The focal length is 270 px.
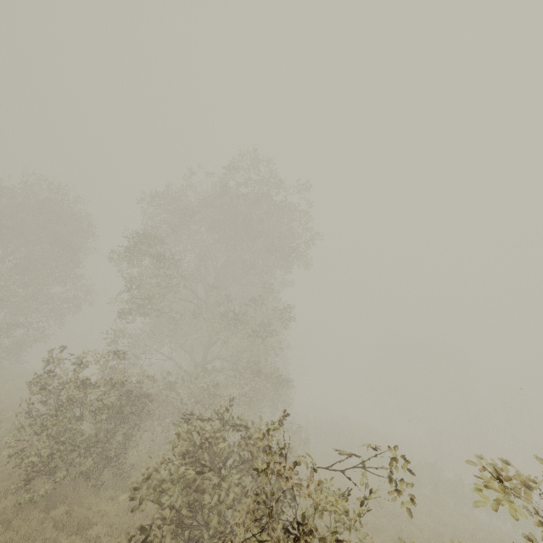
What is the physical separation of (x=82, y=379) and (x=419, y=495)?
1788cm

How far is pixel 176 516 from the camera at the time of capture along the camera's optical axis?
5082 mm

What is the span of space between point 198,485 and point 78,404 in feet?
16.3

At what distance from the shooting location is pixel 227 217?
1858 cm

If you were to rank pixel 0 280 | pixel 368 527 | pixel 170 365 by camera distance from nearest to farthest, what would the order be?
pixel 368 527, pixel 0 280, pixel 170 365

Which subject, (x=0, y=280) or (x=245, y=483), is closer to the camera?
(x=245, y=483)

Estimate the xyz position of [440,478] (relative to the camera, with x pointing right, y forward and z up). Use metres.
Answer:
(10.31, 16.53, -12.63)

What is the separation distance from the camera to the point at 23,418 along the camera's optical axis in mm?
12352

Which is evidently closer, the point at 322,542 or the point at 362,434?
the point at 322,542

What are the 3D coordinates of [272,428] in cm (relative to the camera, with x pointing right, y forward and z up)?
(1, 294, -170)

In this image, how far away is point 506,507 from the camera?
14883 mm

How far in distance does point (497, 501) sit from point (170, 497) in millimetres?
5401

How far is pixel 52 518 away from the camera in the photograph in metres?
6.96

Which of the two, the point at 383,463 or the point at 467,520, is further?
the point at 383,463

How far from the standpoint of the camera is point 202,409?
13.1 metres

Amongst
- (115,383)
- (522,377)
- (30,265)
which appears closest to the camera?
(115,383)

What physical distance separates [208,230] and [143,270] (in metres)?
6.44

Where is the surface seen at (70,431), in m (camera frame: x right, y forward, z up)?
(-5.99, 8.10, -4.77)

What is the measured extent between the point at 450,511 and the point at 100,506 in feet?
52.9

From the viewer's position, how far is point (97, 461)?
8.78 metres

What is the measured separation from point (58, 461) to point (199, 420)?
4343 millimetres

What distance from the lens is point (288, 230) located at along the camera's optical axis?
18719 mm
